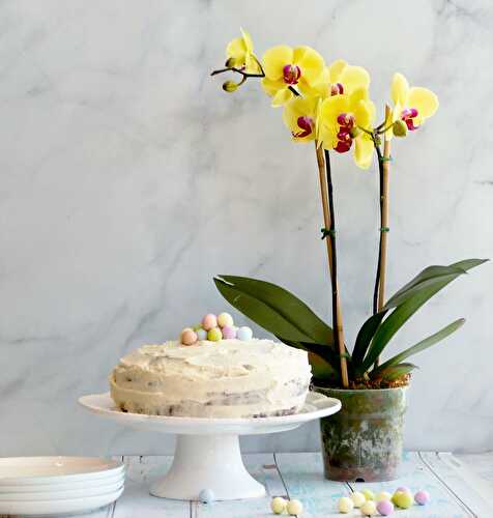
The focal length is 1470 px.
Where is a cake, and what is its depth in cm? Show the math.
Position in the image: (211, 378)
Edge pixels: (110, 380), (311, 376)
Size in pixels = √((311 - 110)² + (380 - 376)²) = 201 px
Real size ≈ 22.8 cm
Depth = focal length × real size / size in pixels = 1470 × 22.8 / 201 = 166.7 cm
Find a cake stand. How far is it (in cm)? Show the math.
Position in the image: (209, 445)
Edge pixels: (81, 404), (340, 408)
Size in pixels = √((340 - 81)² + (408 - 404)²) = 259 px
Real size ≈ 30.3 cm
Depth = focal length × real size / size in pixels = 1470 × 30.3 / 259 = 172.0 cm
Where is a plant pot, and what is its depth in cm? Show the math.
Position in the image: (364, 434)
Edge pixels: (349, 480), (378, 390)
Size in pixels = √((378 - 349)² + (480 - 390)²) = 95 px
Real size ≈ 11.5 cm
Depth = focal length × real size / size in pixels = 1470 × 11.5 / 95 = 177.9 cm
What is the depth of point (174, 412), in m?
1.658
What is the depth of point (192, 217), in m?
1.957
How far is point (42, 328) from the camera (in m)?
1.938
